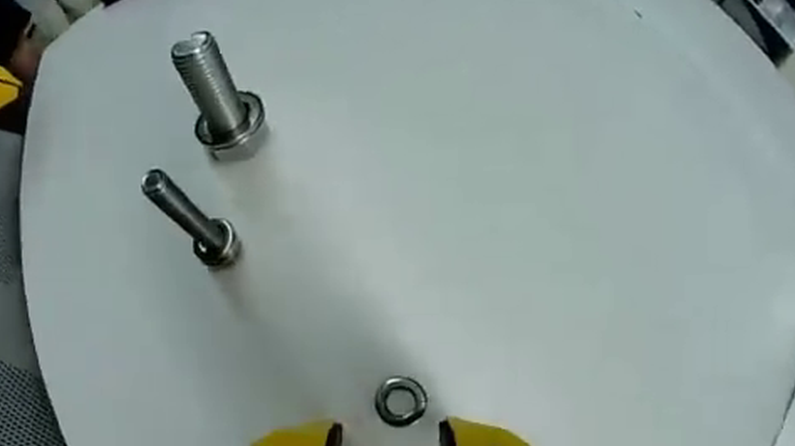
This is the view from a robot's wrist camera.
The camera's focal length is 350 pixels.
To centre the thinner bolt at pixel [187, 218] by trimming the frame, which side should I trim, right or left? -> right
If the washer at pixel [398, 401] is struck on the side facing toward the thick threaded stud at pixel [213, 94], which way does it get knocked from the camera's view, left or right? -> right
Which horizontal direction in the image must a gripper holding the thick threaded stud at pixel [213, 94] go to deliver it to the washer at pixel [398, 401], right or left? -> right
